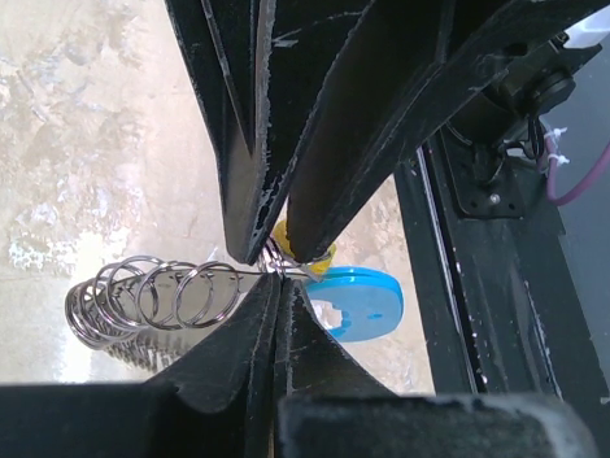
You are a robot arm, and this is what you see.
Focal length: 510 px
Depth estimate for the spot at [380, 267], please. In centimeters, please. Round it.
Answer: 41 centimetres
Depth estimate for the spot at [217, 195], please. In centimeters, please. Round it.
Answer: 39 centimetres
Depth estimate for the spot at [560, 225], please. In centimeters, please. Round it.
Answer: 47 centimetres
